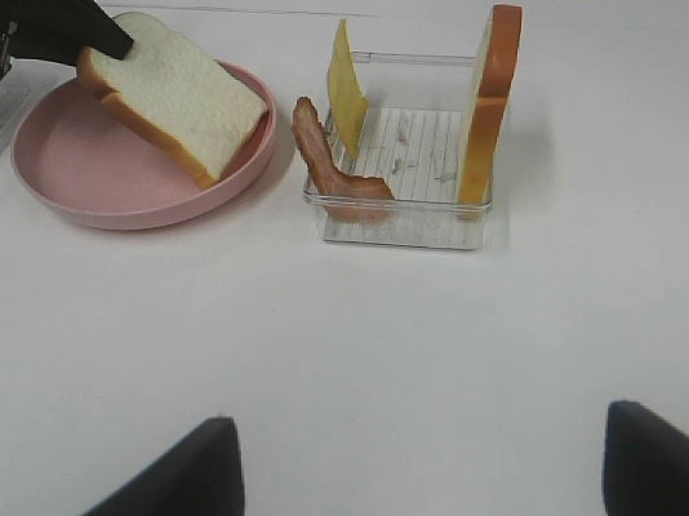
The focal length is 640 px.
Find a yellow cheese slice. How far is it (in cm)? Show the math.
Position in the image: (349, 102)
Edge pixels: (335, 36), (357, 145)
Size in pixels = √((357 - 335)² + (145 - 36)²) = 111 px
Physical size ≈ 8.8 cm
Distance = focal length · physical size / size in pixels = 640 · 8.8 / 111 = 50.7 cm
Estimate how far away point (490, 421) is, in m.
0.386
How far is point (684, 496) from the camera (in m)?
0.090
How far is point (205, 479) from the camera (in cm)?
10.0
